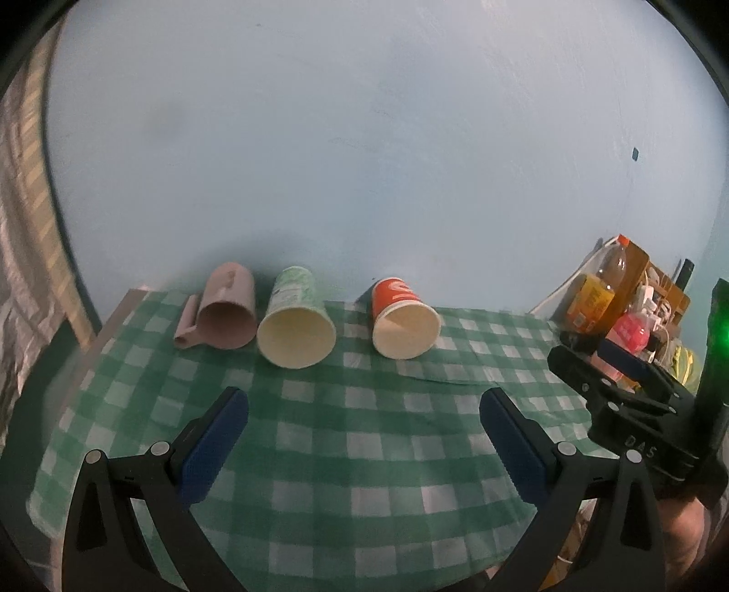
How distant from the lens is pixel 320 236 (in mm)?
373

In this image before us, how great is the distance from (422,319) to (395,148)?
0.731 ft

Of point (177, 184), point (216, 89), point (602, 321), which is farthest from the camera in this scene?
point (602, 321)

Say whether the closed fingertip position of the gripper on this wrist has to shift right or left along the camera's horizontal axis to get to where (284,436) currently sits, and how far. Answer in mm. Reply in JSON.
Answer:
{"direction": "left", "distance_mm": 76}

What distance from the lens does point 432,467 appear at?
24.6cm

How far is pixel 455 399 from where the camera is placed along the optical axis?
0.33 metres

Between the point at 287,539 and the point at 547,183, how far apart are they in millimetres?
575

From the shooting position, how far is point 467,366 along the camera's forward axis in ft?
1.25

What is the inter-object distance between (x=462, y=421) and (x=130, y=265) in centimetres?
53.3

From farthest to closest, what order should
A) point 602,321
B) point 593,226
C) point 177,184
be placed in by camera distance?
point 602,321, point 593,226, point 177,184

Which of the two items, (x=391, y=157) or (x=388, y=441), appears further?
(x=391, y=157)

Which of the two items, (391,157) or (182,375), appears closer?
(182,375)

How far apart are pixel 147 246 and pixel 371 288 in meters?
0.36

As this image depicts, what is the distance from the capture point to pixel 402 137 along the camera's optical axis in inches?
11.97

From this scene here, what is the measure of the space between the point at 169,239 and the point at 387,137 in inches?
12.98

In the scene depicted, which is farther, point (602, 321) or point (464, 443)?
point (602, 321)

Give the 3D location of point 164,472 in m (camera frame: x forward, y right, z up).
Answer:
(0.051, -0.054, -0.045)

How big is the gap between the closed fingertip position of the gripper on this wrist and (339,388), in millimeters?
190

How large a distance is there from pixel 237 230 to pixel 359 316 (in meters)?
0.22

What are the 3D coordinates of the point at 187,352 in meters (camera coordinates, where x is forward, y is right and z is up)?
(0.289, -0.213, -0.056)

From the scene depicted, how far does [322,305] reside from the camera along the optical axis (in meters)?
0.31

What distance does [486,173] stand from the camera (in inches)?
13.57

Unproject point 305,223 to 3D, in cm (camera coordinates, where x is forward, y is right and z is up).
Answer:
(35.7, -7.7, 11.0)

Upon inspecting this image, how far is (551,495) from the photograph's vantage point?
46 millimetres

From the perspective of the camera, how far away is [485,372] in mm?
379

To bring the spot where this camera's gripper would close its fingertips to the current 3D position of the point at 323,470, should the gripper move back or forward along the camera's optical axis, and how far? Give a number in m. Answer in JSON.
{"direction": "forward", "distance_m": 0.094}

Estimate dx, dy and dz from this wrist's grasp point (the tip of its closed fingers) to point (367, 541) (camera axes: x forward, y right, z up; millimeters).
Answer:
(44, 4, -163)
